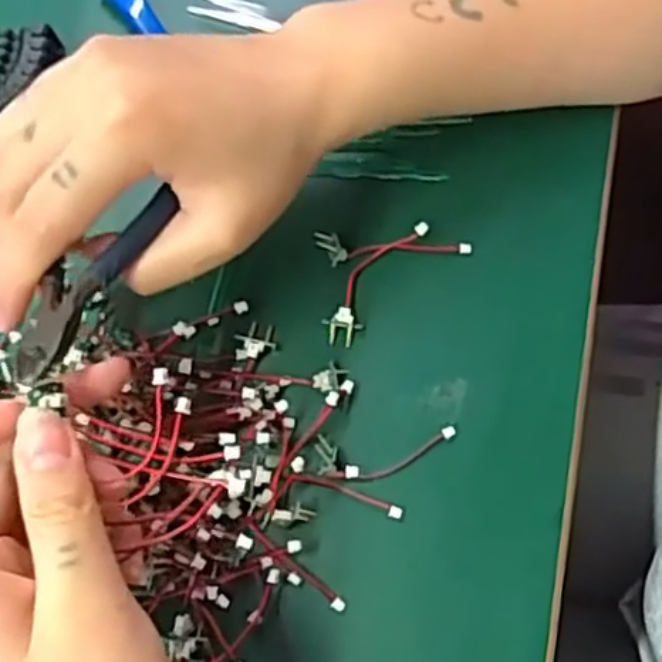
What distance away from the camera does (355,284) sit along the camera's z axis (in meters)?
0.36

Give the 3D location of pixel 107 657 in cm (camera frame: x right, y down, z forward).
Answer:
(-5.8, 8.5, 23.1)

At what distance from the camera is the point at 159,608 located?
0.32 metres

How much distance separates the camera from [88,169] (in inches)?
10.64

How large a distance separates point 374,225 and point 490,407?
0.304 feet

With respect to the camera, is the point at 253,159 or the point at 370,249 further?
the point at 370,249

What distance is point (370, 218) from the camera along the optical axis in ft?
1.23

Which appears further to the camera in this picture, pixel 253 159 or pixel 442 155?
pixel 442 155

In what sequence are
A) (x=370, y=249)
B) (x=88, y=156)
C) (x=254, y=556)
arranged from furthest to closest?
1. (x=370, y=249)
2. (x=254, y=556)
3. (x=88, y=156)

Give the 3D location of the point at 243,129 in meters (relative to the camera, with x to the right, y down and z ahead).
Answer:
(-0.028, -0.066, 0.289)

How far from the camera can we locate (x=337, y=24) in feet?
1.06

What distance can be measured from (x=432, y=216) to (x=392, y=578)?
15.2cm

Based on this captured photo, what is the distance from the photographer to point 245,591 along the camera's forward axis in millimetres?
327

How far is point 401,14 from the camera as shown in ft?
1.06

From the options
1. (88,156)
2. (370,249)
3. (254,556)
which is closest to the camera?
(88,156)

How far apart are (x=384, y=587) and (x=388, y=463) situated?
4.7 centimetres

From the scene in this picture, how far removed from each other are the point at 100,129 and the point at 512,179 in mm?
183

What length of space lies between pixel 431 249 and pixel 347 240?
0.04 meters

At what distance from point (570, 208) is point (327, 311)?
11.4 centimetres

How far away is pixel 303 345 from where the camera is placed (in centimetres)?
36.0

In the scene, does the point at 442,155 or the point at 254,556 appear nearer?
the point at 254,556

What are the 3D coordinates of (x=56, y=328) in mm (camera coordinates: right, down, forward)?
(-83, 0, 272)

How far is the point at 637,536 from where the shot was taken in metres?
0.49
